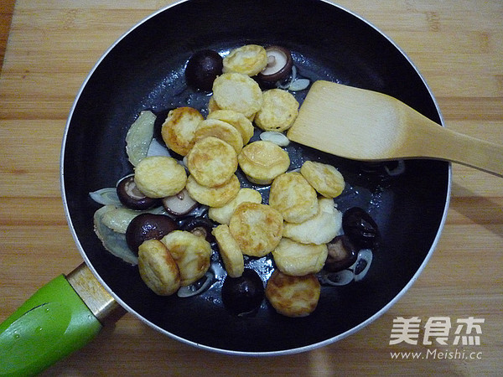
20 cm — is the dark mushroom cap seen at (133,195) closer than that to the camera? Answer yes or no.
no
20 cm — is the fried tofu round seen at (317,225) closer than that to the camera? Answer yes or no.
no
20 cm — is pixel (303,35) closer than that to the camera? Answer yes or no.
no
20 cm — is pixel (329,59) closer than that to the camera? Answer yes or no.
no
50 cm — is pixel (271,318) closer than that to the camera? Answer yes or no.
yes
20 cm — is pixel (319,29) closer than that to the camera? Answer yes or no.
no
